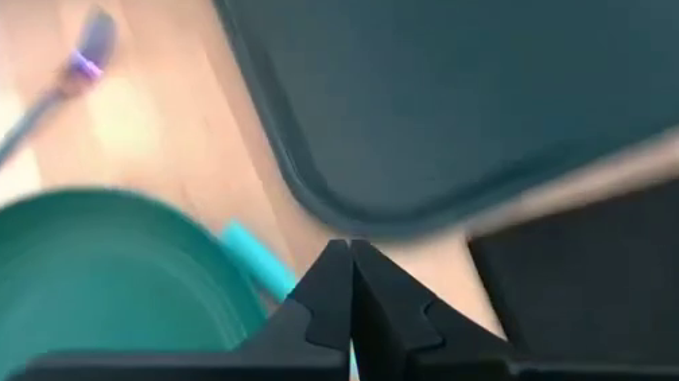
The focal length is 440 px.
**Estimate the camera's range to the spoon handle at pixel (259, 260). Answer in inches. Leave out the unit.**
10.0

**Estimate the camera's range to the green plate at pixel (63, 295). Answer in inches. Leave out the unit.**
10.3

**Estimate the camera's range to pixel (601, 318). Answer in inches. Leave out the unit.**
9.4

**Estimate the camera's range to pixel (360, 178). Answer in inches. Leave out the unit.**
10.5

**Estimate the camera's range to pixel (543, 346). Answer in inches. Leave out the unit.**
9.3

